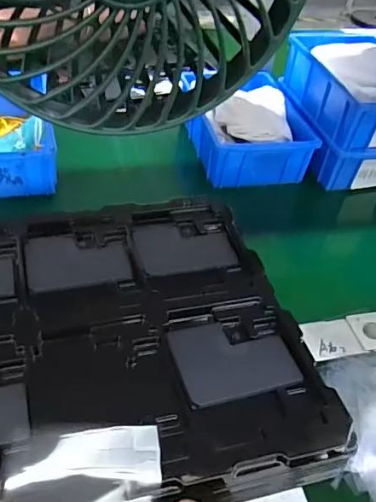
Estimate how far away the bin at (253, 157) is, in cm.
65.7
